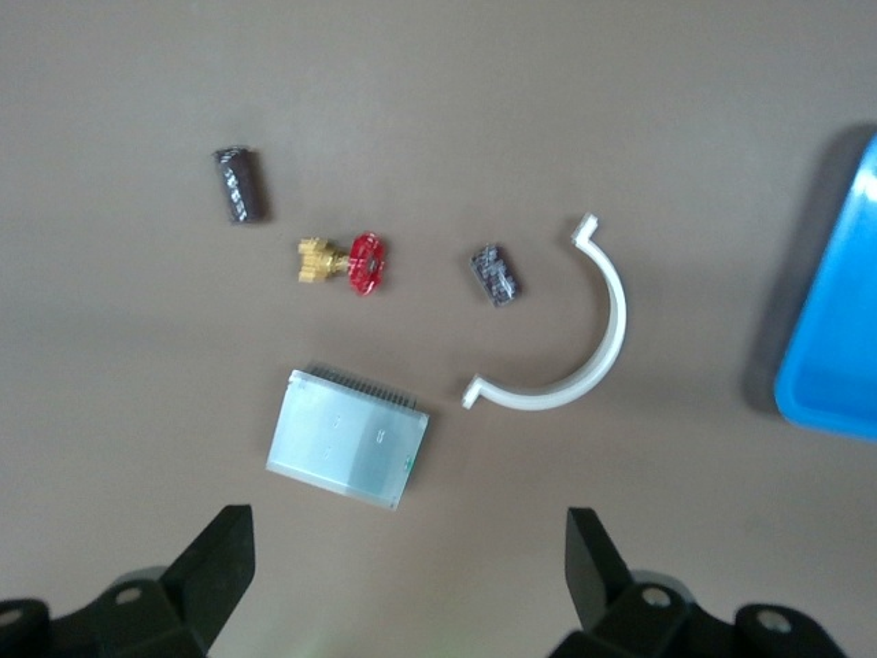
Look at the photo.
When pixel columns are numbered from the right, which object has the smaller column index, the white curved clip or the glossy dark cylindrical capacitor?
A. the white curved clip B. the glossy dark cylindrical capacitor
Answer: A.
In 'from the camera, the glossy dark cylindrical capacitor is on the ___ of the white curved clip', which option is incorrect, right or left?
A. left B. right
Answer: B.
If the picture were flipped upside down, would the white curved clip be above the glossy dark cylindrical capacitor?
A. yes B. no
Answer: A.
